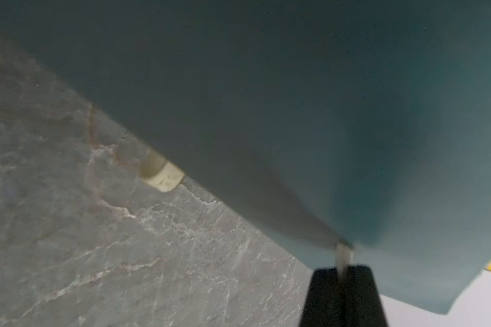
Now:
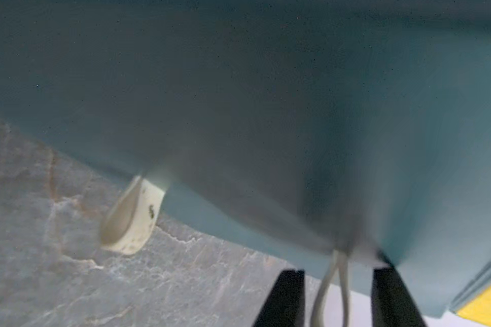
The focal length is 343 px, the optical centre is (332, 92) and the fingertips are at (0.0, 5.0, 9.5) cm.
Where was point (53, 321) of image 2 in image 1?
[92, 261]
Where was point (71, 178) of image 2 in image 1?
[108, 128]
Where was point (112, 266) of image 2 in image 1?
[143, 217]
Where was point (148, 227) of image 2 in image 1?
[177, 178]
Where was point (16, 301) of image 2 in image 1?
[62, 237]
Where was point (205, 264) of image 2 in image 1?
[225, 227]
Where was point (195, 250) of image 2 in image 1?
[216, 213]
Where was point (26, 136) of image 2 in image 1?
[68, 85]
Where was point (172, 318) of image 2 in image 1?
[196, 275]
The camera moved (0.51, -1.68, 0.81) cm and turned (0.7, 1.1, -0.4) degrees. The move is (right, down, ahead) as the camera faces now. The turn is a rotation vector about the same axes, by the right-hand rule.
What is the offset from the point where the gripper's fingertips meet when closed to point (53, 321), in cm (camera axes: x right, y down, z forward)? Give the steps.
In image 1: (92, 261)
Lens distortion: small
Corrected for the turn = (92, 261) rotated by (-0.7, -1.1, 0.4) degrees = (79, 267)
Shift in y = 267 - 321 = -54 px
Pixels from centre = 267 - 92 = 175 px
Depth = (focal length * move down - pixels from centre * move ahead) / shift = (343 * (-1.68) - 175 * 0.81) / (-54) = (-576.24 - 141.75) / (-54) = -717.99 / (-54) = 13.3 cm
Right of the camera: about -10.9 cm
Down from the camera: about 8.4 cm
From the fingertips = (right, down, depth) - fingertips = (-10.9, 8.4, 13.3) - (0.0, 5.0, 9.5) = (-10.9, 3.4, 3.8) cm
Between the fingers? no
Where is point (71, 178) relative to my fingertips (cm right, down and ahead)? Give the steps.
In image 1: (108, 128)
Lens distortion: small
Corrected for the turn = (108, 128) rotated by (-0.7, -1.1, 0.4) degrees = (98, 131)
Shift in y = 131 - 178 = -47 px
Pixels from centre = 131 - 92 = 39 px
Depth = (focal length * move down - pixels from centre * move ahead) / shift = (343 * (-1.68) - 39 * 0.81) / (-47) = (-576.24 - 31.59) / (-47) = -607.83 / (-47) = 12.9 cm
Right of the camera: about -9.9 cm
Down from the camera: about 3.1 cm
From the fingertips = (right, down, depth) - fingertips = (-9.9, 3.1, 12.9) - (0.0, 5.0, 9.5) = (-9.9, -1.9, 3.4) cm
Between the fingers? no
